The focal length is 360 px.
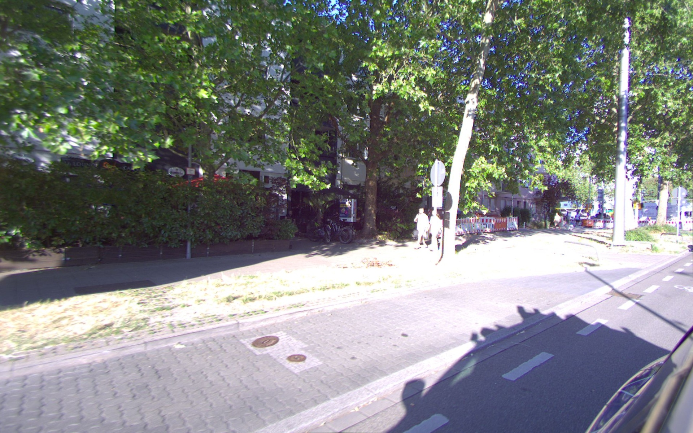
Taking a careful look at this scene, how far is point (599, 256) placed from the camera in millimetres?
12135

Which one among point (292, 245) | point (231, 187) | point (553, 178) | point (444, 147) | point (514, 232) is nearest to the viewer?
point (231, 187)

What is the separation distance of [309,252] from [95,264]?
6129mm

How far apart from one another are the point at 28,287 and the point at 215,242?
4.81 metres

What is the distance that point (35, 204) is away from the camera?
8.29m

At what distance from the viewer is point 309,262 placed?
10.1m

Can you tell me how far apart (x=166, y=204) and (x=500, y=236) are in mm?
17882

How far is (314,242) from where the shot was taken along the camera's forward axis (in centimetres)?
1583

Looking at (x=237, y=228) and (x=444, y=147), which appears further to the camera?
(x=444, y=147)

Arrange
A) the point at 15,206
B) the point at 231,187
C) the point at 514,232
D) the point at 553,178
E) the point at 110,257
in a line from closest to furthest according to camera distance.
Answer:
the point at 15,206 < the point at 110,257 < the point at 231,187 < the point at 514,232 < the point at 553,178

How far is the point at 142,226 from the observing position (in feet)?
30.6

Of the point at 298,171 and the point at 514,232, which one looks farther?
the point at 514,232

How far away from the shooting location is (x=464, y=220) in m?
21.5

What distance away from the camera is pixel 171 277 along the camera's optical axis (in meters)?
7.56

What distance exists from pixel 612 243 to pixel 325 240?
40.5 feet

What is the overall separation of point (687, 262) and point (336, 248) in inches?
442

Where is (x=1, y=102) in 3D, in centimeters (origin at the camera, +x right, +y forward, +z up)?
(-447, 471, 139)

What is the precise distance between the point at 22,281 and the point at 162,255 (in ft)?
11.1

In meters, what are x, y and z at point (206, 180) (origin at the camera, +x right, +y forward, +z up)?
(-3.97, 10.54, 0.91)

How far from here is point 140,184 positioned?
923 cm

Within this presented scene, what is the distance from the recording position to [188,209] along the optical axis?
10.4 m

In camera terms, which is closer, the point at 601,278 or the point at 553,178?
the point at 601,278

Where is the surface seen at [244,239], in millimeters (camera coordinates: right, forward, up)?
(-3224, 11803, -850)
